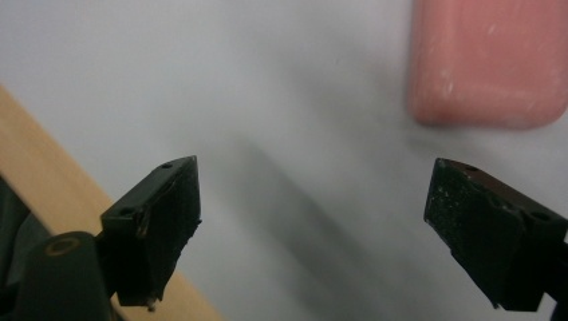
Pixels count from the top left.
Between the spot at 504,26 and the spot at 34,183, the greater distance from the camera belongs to the spot at 34,183.
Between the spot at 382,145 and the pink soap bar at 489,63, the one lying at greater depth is the spot at 382,145.
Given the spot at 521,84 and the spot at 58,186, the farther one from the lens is the spot at 58,186.
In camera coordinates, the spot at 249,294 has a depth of 13cm.
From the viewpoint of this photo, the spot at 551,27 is 11cm away.
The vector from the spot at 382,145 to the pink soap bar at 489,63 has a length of 5cm.
